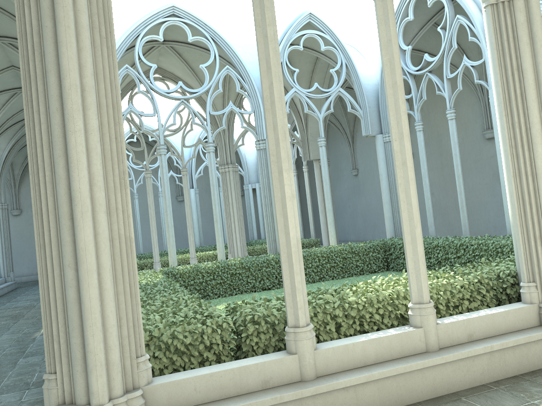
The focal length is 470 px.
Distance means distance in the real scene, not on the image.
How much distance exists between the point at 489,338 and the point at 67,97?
436 centimetres

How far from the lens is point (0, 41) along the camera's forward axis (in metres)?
13.2

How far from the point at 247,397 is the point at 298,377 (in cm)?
49

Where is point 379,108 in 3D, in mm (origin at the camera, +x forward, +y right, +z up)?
(14359, 3327, 2906)

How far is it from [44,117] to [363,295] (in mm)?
3371

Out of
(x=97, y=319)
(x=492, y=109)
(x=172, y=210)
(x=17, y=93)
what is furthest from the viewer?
(x=172, y=210)

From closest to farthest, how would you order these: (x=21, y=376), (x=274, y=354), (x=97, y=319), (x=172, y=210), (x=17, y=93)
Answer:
(x=97, y=319), (x=274, y=354), (x=21, y=376), (x=17, y=93), (x=172, y=210)

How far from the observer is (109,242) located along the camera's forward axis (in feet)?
11.5

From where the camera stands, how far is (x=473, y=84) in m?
16.0

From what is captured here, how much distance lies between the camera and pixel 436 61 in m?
11.9

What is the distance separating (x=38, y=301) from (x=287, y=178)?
47.0 feet

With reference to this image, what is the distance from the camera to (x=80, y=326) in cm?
334

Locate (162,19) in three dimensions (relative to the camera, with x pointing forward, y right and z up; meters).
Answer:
(12.35, -2.86, 4.83)

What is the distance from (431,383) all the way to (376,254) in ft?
28.5

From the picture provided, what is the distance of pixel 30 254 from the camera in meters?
26.5

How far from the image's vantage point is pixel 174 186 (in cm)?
2939

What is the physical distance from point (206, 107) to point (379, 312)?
9146 millimetres

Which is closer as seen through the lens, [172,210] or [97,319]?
[97,319]

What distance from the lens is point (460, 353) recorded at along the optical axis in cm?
429

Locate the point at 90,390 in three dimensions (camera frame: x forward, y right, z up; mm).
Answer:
(3269, -1259, -1310)

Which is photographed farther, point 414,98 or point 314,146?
point 314,146

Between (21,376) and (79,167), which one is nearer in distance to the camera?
(79,167)

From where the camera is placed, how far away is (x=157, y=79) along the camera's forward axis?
1694 centimetres
